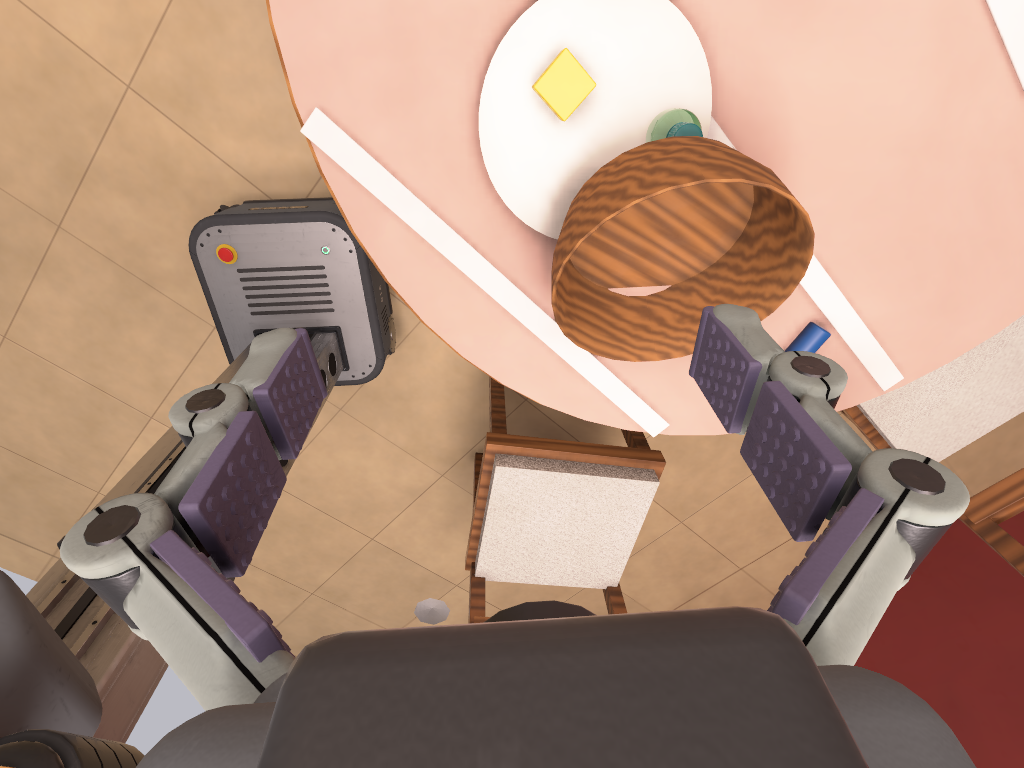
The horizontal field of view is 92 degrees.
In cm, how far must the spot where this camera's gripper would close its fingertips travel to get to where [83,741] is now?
39.8

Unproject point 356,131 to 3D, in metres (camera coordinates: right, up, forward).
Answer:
(-0.189, 0.307, 0.599)

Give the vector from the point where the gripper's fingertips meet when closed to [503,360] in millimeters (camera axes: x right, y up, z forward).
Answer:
(-12, 27, 627)

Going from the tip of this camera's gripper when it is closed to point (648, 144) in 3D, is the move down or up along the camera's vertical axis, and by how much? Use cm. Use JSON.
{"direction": "up", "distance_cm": 24.6}

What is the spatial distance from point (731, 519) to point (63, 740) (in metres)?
2.139

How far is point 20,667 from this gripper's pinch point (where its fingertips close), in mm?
499

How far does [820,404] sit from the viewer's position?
0.330 feet

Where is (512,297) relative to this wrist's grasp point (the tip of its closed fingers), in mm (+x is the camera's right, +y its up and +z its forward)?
(2, 115, 571)

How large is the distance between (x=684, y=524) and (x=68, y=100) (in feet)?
7.759

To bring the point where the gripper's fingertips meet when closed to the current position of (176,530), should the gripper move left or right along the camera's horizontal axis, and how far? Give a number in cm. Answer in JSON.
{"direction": "left", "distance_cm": 5.7}

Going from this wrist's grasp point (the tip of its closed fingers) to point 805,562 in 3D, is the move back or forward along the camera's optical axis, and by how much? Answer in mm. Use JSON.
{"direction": "back", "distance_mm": 68}

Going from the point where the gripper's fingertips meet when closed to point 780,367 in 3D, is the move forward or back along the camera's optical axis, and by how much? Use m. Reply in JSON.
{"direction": "back", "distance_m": 0.031}

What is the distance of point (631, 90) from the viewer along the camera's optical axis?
56.7 cm

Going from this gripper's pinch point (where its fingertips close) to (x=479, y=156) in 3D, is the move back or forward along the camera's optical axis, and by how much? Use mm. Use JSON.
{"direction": "forward", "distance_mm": 479}

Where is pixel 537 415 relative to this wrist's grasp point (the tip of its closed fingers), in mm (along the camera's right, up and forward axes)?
(91, -121, 1599)

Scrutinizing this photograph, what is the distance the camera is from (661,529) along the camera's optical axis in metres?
2.058

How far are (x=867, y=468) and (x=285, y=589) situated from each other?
2.470 metres

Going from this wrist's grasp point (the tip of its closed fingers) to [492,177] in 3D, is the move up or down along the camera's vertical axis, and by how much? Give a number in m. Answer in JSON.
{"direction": "up", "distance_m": 0.248}

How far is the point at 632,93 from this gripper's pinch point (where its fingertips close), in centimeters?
55.6

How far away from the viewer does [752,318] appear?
0.126 m
